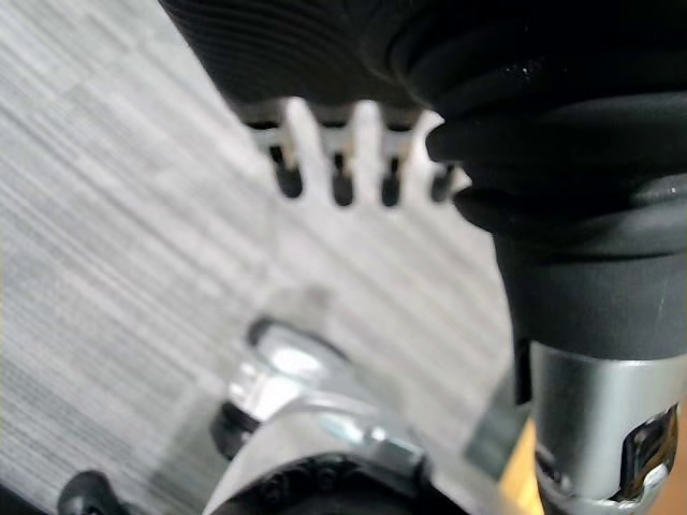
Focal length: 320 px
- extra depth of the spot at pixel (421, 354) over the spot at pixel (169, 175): 93 mm
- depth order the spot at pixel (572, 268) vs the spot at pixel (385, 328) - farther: the spot at pixel (385, 328)
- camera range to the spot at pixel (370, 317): 593 mm
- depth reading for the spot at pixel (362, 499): 165 mm
